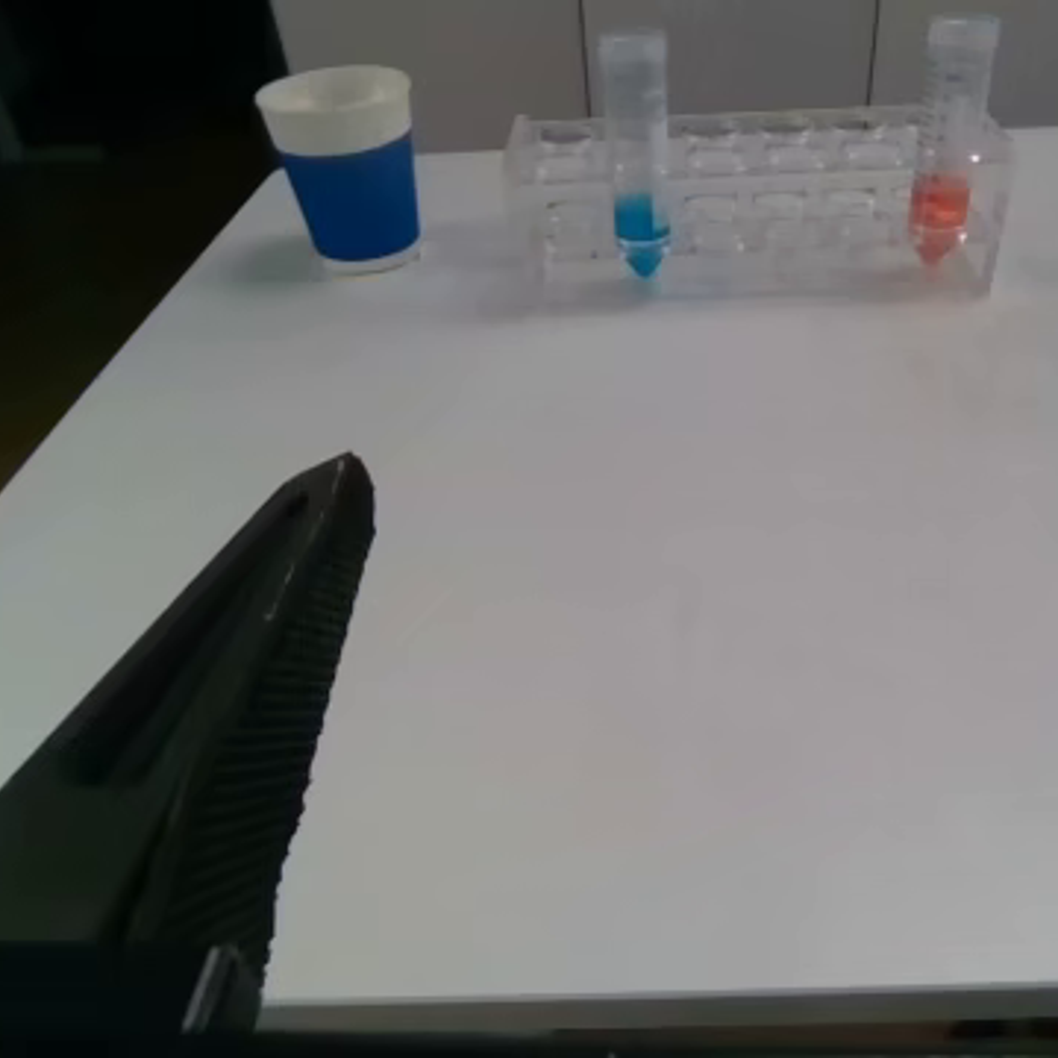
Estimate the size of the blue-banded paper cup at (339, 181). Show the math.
Real size ≈ 10.6 cm
Opposite edges: (332, 70), (345, 272)
Size in the image = sqrt((345 - 332)^2 + (272 - 70)^2) = 202 px
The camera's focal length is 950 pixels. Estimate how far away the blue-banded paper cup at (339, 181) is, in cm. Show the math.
Distance from the camera = focal length * real size / size in the image = 950 * 10.6 / 202 = 49.9 cm
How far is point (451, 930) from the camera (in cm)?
23.3
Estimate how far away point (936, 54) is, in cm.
41.9
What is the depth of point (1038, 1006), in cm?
21.7
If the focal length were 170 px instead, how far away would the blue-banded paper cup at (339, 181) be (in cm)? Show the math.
Distance from the camera = focal length * real size / size in the image = 170 * 10.6 / 202 = 8.9 cm
